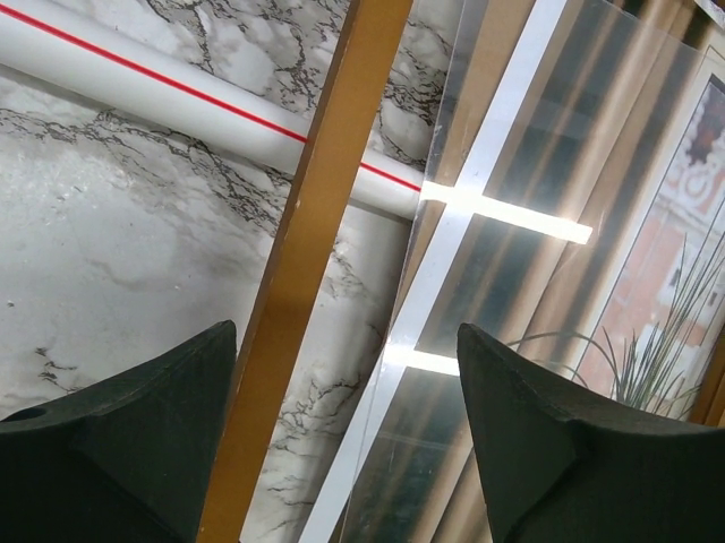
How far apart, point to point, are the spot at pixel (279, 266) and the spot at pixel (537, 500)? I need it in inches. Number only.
4.8

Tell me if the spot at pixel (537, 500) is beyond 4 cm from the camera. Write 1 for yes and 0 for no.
1

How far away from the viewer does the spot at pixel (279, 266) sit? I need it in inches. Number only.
6.8

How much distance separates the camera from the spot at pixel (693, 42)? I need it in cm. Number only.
26.0

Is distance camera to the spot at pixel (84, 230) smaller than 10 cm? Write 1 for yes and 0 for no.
0

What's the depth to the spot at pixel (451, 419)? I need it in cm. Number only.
25.4

